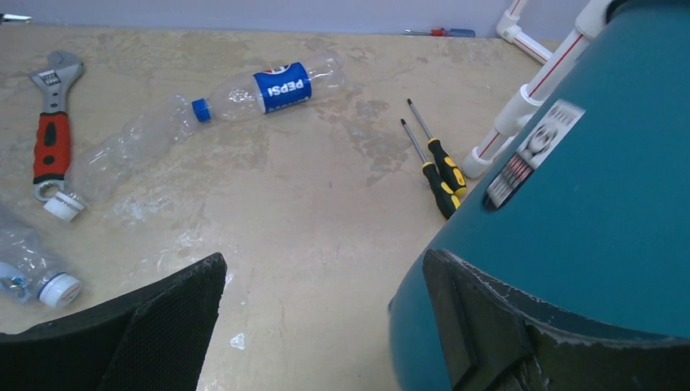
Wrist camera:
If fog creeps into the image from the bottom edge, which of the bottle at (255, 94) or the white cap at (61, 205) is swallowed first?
the white cap
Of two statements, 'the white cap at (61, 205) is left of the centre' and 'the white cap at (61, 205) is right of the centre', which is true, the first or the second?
the first
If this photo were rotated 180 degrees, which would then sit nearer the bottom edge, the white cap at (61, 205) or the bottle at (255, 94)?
the bottle
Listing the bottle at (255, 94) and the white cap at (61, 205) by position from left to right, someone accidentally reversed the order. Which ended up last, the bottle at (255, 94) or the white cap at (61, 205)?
the white cap
